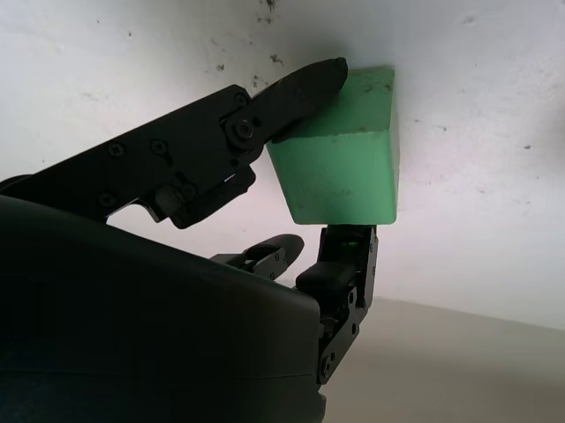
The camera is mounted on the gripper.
| pixel (549,244) distance from lens | 12.3 in |
| 3D distance between pixel (461,379) and pixel (261,211) | 30.2 in |
| pixel (550,366) depth estimate | 32.1 in |
| pixel (461,379) z-depth | 32.8 in |
| viewer distance to pixel (458,275) | 17.6 in |
| range to pixel (261,211) | 14.0 in |
| pixel (124,103) distance to camera | 8.7 in |
| pixel (57,129) depth (from camera) | 10.6 in |
